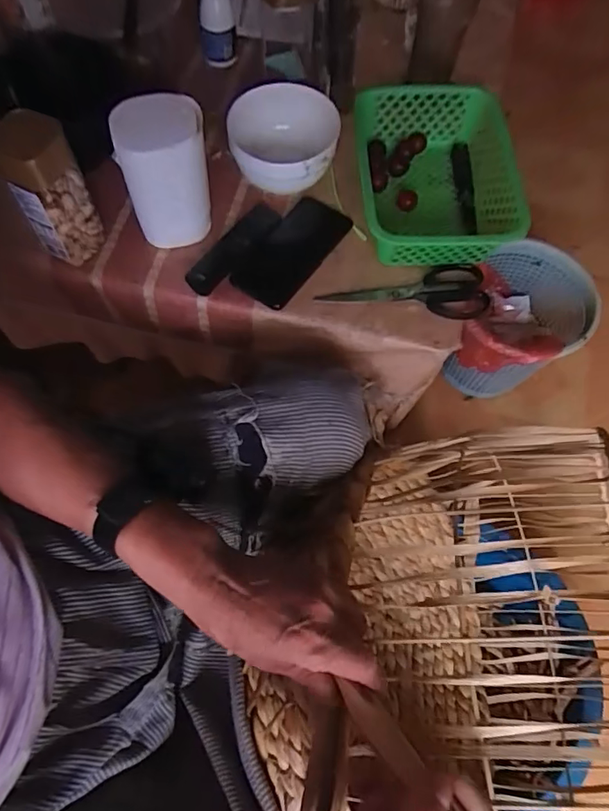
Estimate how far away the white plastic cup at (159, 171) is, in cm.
56.0
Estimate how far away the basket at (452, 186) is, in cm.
61.9
